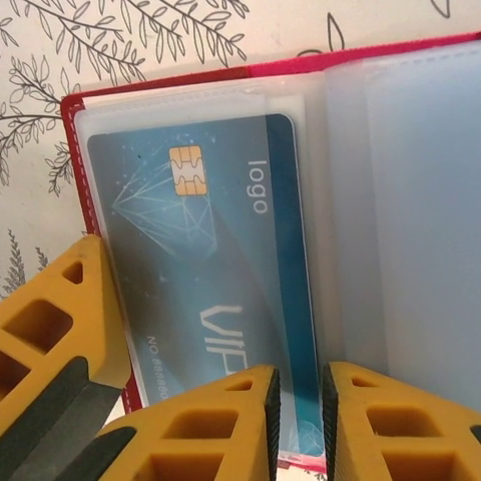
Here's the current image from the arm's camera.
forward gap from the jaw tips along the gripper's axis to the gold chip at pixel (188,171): 1.8 centimetres
